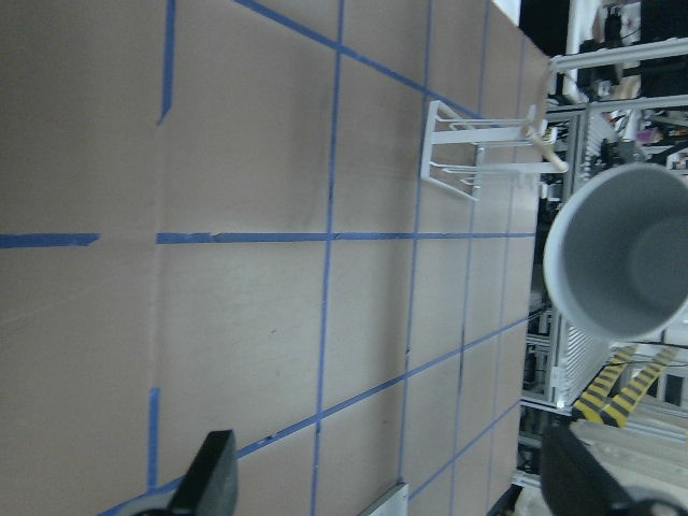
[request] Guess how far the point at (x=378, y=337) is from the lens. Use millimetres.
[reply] 828 mm.
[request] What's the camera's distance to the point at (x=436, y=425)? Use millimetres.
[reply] 1023 mm.
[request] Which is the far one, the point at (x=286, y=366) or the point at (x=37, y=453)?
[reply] The point at (x=286, y=366).
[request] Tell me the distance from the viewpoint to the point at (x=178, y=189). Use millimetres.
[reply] 516 mm.
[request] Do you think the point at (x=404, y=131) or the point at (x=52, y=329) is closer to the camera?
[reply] The point at (x=52, y=329).
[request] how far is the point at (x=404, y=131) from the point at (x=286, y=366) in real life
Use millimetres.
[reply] 434 mm.
